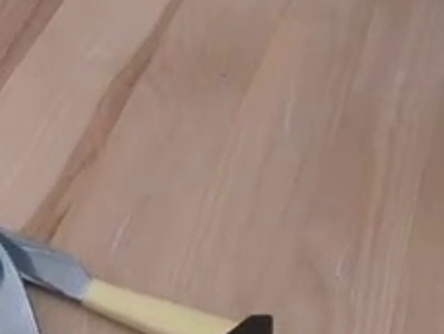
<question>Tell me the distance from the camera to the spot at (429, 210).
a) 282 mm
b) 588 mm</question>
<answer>a</answer>
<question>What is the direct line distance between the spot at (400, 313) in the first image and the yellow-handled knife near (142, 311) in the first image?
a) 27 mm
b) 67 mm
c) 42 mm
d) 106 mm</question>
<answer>d</answer>
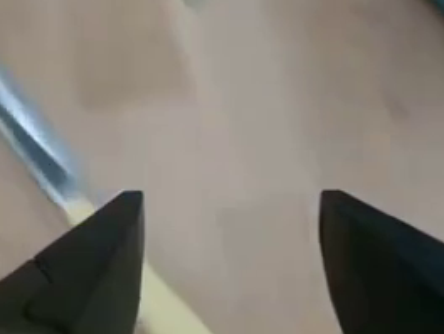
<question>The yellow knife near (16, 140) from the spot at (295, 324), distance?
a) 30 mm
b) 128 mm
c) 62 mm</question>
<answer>b</answer>
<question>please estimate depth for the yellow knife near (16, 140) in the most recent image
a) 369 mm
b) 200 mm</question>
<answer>b</answer>
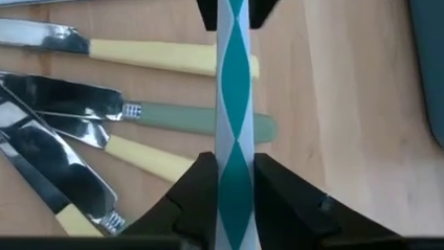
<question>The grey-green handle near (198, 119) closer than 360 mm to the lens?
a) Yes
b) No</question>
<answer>a</answer>
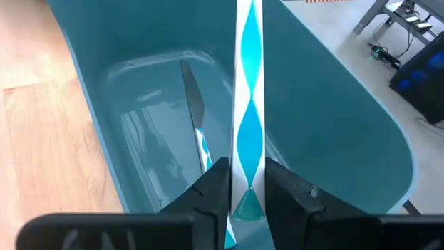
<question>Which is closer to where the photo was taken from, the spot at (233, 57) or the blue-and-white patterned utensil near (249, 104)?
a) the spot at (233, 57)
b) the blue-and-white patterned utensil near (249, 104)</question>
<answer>b</answer>
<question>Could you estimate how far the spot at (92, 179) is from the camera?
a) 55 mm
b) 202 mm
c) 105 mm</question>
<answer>b</answer>
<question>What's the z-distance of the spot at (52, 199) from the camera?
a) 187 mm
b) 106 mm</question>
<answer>a</answer>
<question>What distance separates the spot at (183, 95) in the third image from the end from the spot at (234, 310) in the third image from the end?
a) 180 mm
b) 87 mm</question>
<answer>b</answer>
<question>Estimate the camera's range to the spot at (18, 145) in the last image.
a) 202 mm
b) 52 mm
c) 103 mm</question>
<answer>a</answer>
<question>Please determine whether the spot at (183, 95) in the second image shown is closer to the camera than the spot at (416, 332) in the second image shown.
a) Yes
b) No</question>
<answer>b</answer>
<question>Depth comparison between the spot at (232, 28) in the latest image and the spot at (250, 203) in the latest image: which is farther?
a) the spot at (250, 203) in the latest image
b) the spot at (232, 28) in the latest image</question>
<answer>b</answer>
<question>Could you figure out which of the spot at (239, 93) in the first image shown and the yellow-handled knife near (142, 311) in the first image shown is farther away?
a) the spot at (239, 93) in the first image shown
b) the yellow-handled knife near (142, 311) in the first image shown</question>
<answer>a</answer>
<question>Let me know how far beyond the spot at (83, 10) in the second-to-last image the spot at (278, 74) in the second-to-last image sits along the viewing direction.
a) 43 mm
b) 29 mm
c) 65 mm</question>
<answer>c</answer>
